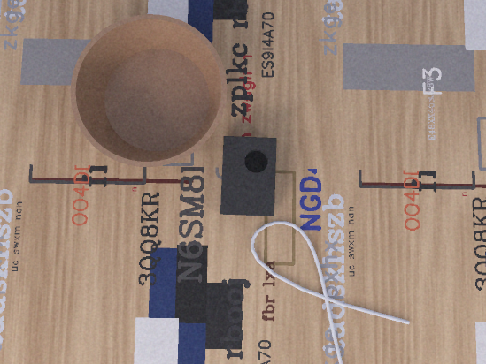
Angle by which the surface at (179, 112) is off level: 0°
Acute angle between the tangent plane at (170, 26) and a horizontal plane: 75°
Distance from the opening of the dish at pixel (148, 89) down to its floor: 4.1cm
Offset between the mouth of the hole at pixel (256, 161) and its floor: 1.3cm
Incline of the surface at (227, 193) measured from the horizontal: 0°
